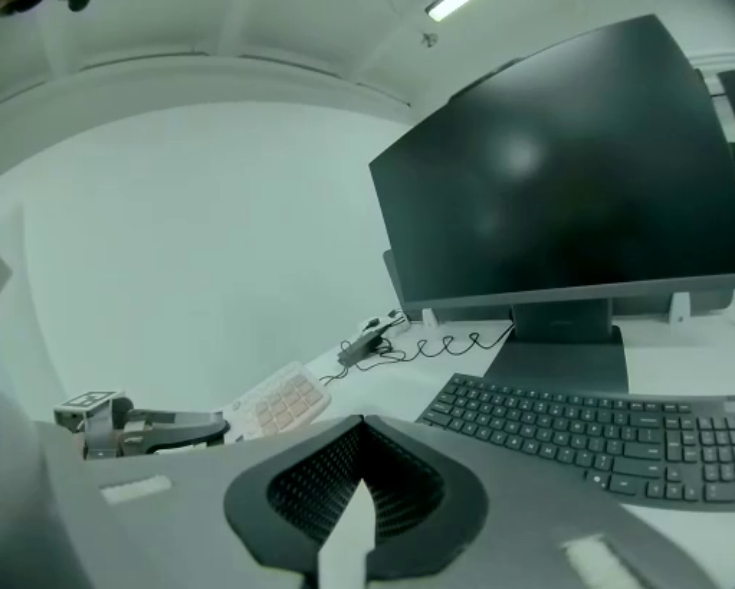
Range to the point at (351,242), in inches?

It's about 57.2 in away.

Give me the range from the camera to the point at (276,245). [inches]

Maybe 45.3 in.

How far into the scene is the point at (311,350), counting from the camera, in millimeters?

Depth: 1182 mm.

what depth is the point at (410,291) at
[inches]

It's roughly 15.7 in from the lens.

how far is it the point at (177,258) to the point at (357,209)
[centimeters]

114.7 cm or so.

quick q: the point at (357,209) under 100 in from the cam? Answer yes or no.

yes

